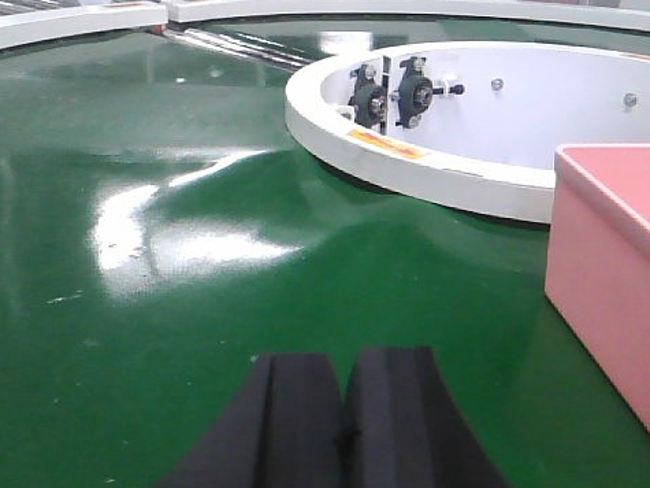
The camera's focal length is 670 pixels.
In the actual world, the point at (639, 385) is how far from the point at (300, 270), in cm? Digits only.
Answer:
22.2
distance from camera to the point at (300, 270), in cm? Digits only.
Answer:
46.6
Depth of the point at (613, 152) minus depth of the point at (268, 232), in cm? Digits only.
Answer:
-10.3
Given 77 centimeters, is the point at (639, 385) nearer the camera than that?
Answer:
yes
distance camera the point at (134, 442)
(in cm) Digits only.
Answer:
32.2
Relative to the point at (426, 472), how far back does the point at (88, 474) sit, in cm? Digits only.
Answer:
21.7
